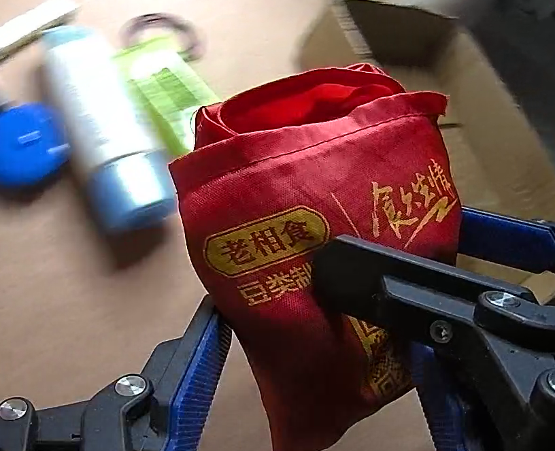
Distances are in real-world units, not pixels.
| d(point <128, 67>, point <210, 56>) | 6.4 centimetres |
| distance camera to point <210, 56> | 28.4 centimetres |
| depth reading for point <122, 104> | 21.0 centimetres |
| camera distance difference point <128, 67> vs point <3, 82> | 3.8 centimetres |
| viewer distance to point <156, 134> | 24.4 centimetres |
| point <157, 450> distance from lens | 6.8 centimetres |
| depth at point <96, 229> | 20.6 centimetres |
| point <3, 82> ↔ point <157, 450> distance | 24.2 centimetres |
